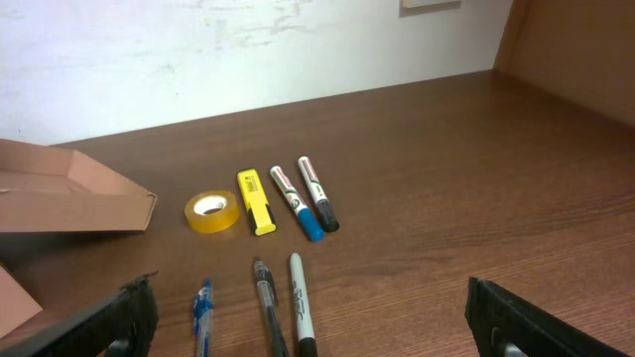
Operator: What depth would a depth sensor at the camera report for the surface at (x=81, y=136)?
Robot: 56 centimetres
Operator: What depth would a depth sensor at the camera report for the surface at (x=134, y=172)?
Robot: 46 centimetres
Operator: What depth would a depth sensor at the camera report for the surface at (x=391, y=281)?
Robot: 28 centimetres
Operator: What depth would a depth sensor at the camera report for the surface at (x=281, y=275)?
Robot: 30 centimetres
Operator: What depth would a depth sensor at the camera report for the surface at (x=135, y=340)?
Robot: 8 centimetres
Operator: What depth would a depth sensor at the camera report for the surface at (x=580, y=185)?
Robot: 37 centimetres
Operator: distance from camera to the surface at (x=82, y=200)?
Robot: 29 centimetres
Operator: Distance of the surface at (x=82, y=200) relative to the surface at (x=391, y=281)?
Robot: 29 centimetres
